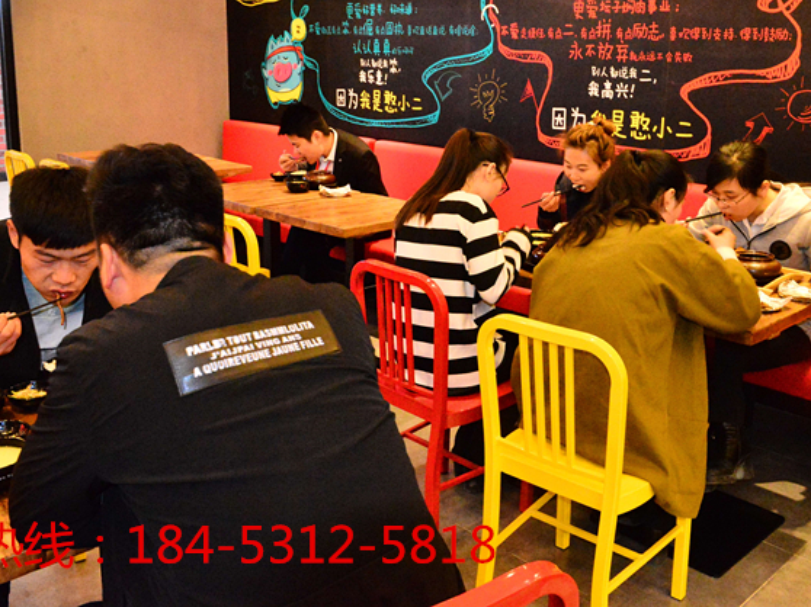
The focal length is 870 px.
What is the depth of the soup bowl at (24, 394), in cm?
165.5
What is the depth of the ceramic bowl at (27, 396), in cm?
165.5
